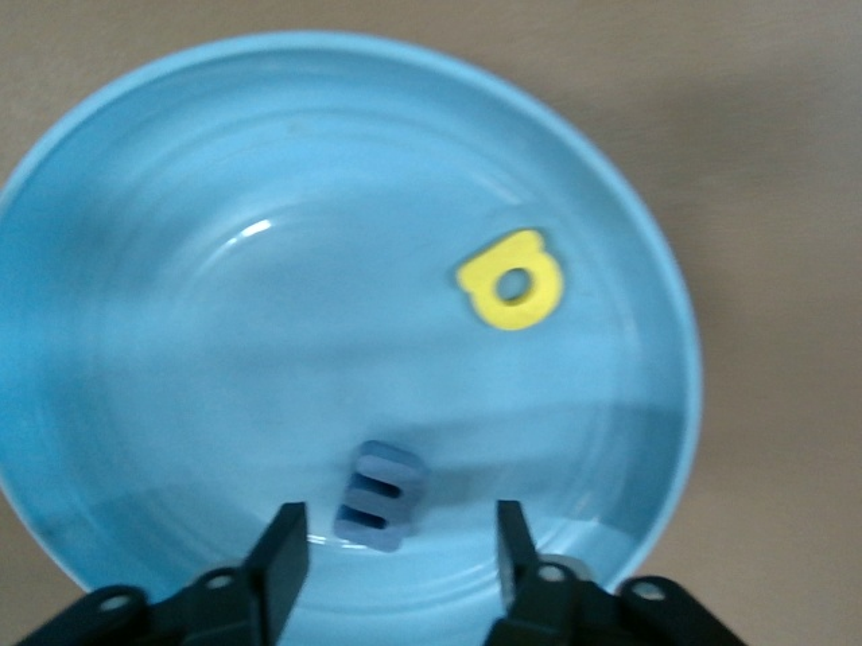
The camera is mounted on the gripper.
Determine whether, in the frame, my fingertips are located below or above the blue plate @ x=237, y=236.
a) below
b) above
a
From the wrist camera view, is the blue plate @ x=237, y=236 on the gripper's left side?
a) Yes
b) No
a
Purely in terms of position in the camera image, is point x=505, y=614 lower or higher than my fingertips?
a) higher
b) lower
b
